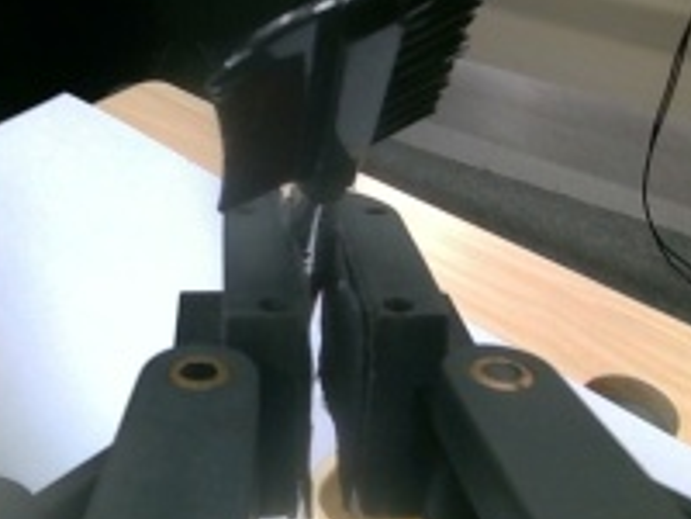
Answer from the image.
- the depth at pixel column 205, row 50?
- 131.2 cm
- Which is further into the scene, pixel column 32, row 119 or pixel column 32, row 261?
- pixel column 32, row 119
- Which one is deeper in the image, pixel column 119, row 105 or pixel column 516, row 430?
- pixel column 119, row 105
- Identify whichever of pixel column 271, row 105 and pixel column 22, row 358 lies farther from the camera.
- pixel column 22, row 358
